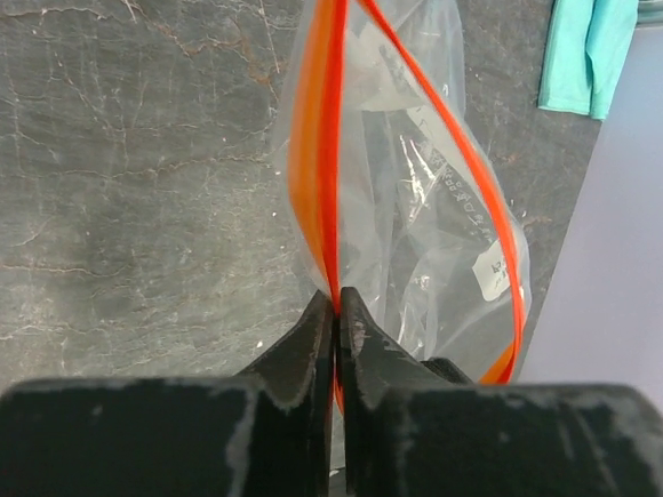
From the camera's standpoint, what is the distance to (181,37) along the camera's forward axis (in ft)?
0.773

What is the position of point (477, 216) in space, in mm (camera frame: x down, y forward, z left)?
(-34, 466, -154)

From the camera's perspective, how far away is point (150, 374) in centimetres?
27.4

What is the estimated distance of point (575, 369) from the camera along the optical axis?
703 millimetres

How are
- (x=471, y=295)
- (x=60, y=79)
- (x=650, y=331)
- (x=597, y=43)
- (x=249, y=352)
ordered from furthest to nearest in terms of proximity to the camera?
(x=650, y=331) > (x=597, y=43) > (x=471, y=295) > (x=249, y=352) > (x=60, y=79)

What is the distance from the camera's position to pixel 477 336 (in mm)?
528

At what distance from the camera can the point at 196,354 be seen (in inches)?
11.56

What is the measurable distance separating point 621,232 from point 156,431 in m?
0.817

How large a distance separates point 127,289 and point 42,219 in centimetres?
5.7

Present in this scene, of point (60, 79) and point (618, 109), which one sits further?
point (618, 109)

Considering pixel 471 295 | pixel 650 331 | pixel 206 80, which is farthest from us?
pixel 650 331

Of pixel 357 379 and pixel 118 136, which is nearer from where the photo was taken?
pixel 357 379

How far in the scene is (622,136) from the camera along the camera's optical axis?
71.9 cm

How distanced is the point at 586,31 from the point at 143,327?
64.1cm

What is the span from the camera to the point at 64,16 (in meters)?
0.200

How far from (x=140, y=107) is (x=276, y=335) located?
183 mm

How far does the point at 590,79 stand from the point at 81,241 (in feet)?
2.184

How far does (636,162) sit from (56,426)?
33.64 inches

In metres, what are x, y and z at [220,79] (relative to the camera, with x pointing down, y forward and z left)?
(-0.098, 0.257, 0.064)

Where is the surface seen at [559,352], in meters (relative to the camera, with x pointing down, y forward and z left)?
(0.171, 0.723, -0.375)

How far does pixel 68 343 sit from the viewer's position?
23.8cm

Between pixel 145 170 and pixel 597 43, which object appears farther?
pixel 597 43

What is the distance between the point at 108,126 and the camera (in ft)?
0.733
